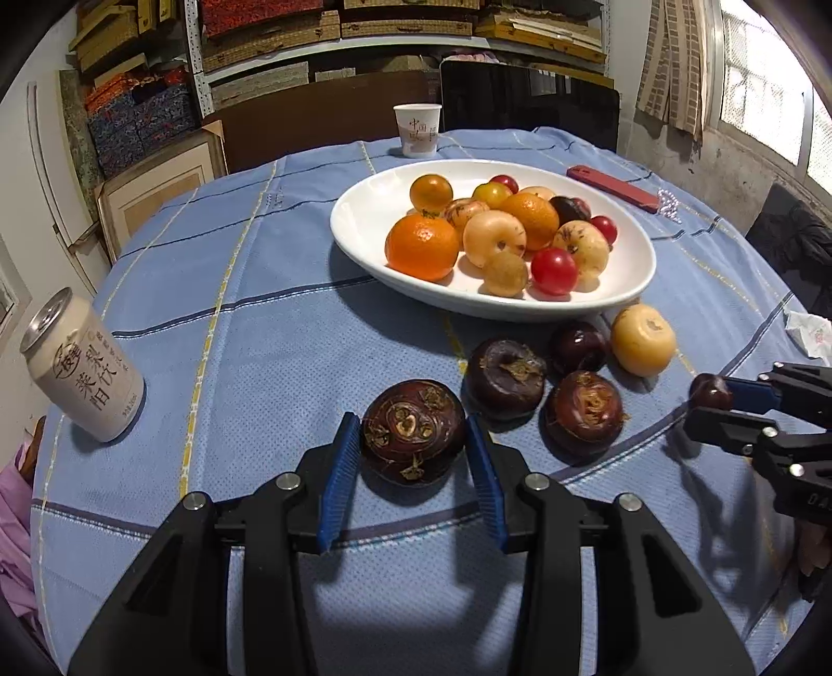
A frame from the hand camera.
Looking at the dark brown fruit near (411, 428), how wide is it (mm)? 37
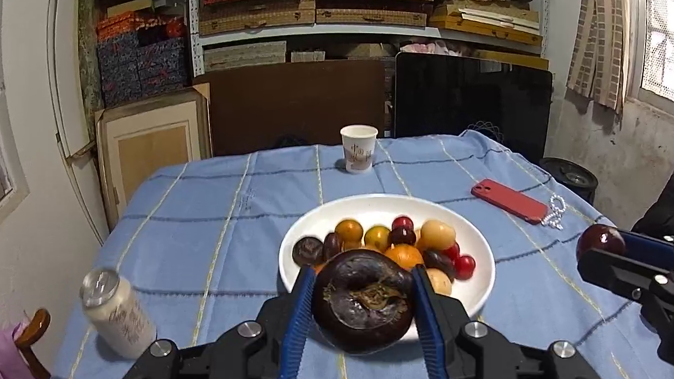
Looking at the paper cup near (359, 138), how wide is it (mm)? 61
